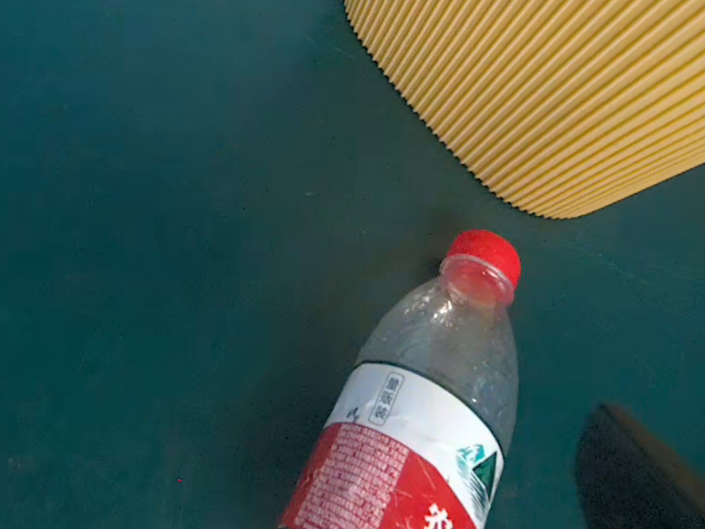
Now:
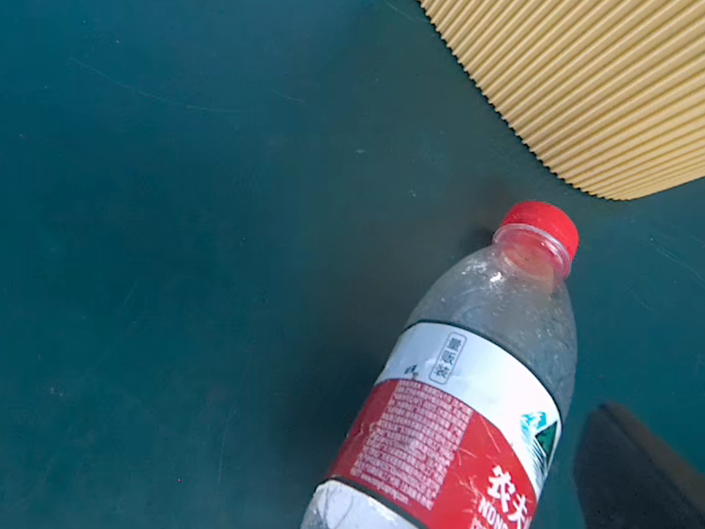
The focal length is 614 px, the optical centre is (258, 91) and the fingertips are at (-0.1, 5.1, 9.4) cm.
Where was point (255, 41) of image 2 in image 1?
[201, 94]
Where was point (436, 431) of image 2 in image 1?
[373, 474]
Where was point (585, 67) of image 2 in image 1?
[515, 100]
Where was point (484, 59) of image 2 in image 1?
[423, 94]
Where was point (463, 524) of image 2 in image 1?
out of view
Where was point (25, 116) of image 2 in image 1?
out of view
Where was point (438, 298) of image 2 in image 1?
[380, 337]
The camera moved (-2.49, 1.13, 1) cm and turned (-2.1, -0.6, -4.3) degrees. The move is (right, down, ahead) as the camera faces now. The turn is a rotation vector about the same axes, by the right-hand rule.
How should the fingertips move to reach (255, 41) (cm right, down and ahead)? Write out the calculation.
In image 1: (201, 94)
Lens distortion: small
Without the rotation = (201, 94) rotated by (2.1, 0.6, 4.3) degrees = (208, 67)
Shift in x = 208 - 255 = -47 px
Pixels from centre = 208 - 258 = -50 px
Depth = (focal length * move right - pixels from centre * move ahead) / shift = (614 * (-2.49) - (-50) * 1) / (-47) = (-1528.86 - (-50)) / (-47) = -1478.86 / (-47) = 31.5 cm
Right of the camera: about -0.1 cm
Down from the camera: about -2.4 cm
Offset = (right, down, depth) - fingertips = (-0.1, -2.4, 31.5) - (-0.1, 5.1, 9.4) = (0.0, -7.5, 22.1) cm
Between the fingers? no
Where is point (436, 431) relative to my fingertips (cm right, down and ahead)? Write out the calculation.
In image 1: (373, 474)
Lens distortion: small
Without the rotation = (373, 474) rotated by (2.1, 0.6, 4.3) degrees = (349, 452)
Shift in x = 349 - 436 = -87 px
Pixels from centre = 349 - 258 = 91 px
Depth = (focal length * move right - pixels from centre * move ahead) / shift = (614 * (-2.49) - 91 * 1) / (-87) = (-1528.86 - 91) / (-87) = -1619.86 / (-87) = 18.6 cm
Right of the camera: about 5.4 cm
Down from the camera: about 9.5 cm
Offset = (right, down, depth) - fingertips = (5.4, 9.5, 18.6) - (-0.1, 5.1, 9.4) = (5.5, 4.4, 9.2) cm
Between the fingers? no
